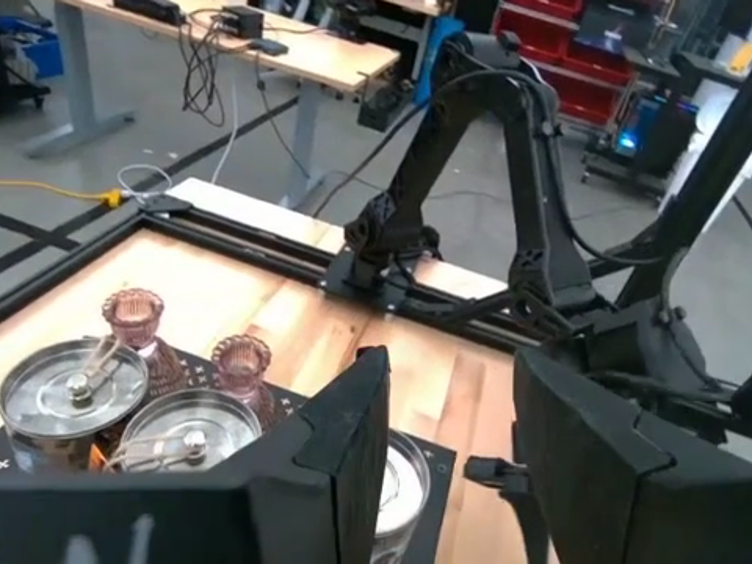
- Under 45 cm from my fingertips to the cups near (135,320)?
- yes
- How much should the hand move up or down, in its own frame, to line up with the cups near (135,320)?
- 8.1 cm down
